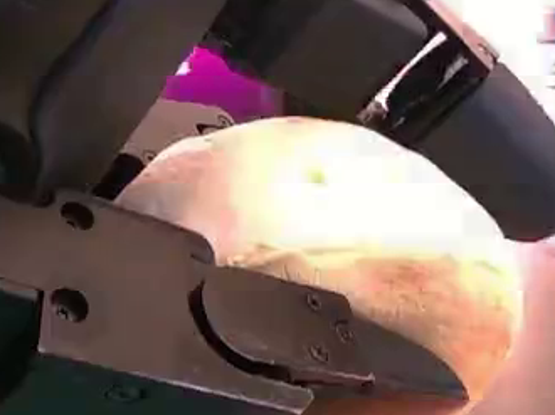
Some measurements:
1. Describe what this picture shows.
A close-up of dark gripper parts around a pale, rounded, brightly lit object, with a patch of purple behind it.
2. Please compare the pale round bread roll at (357, 256) and pixel (17, 328) and say which is nearer to the camera.
Pixel (17, 328)
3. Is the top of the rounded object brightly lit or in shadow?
Brightly lit
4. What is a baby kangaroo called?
A joey
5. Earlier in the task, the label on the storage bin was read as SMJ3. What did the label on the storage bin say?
The storage bin's label said SMJ3.
6. From where this photo was taken, how far away is pixel (34, 241) (inches)? No need to be exact.
Approx. 3 in
7. Which of these two is further from the camera: pixel (24, 125), pixel (343, 269)?
Pixel (343, 269)
8. Give me the direct distance from pixel (24, 125) to the pale round bread roll at (357, 256). Report lengths in inches. No need to be exact.
Approx. 2 in
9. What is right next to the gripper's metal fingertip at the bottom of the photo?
A pale, rounded object
